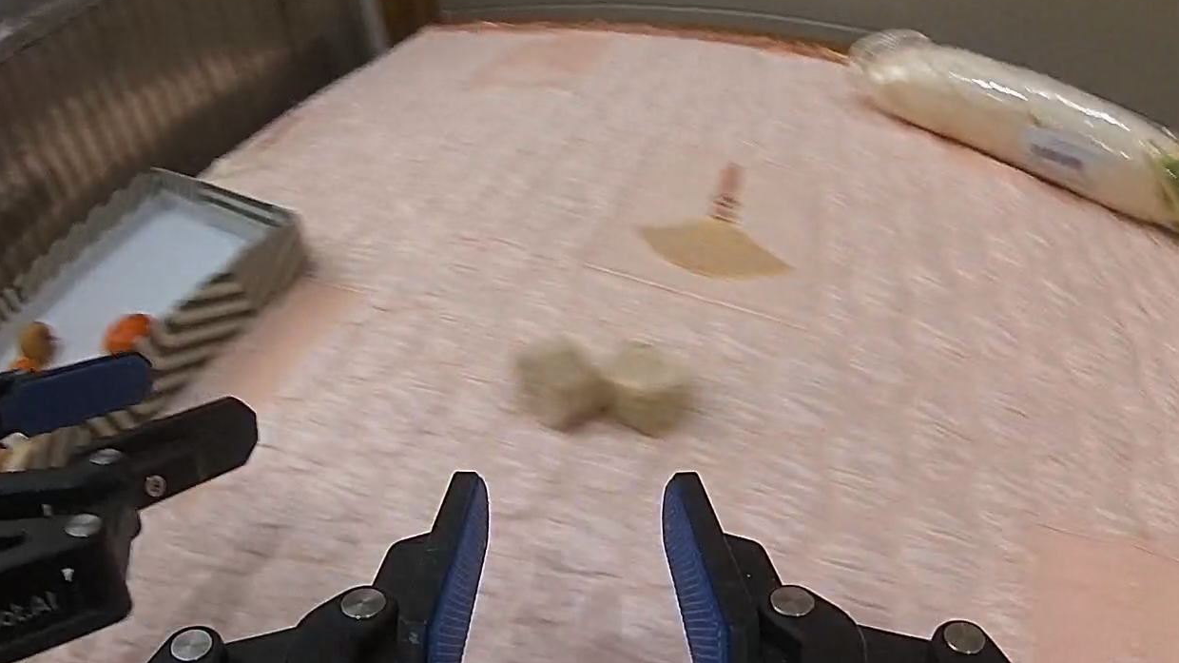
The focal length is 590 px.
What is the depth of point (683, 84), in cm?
41.3
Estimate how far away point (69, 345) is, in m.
0.27
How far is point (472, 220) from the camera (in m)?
0.30
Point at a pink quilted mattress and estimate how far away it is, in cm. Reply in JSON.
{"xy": [976, 395], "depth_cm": 18.9}
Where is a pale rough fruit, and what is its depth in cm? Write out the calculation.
Location: (563, 390)
Edges: (537, 344), (580, 423)
Apparent size = sqrt((580 - 537)^2 + (423 - 344)^2) = 90 px
Actual size: about 3.1 cm
Depth = focal length * actual size / apparent size = 590 * 3.1 / 90 = 20.3 cm
